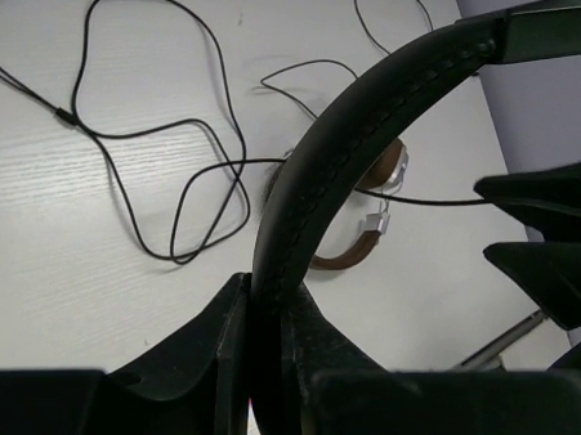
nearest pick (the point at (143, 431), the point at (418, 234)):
the point at (143, 431)
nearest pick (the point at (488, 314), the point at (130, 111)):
the point at (130, 111)
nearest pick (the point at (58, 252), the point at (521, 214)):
the point at (521, 214)
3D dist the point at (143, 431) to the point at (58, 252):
443 mm
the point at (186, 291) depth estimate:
506 mm
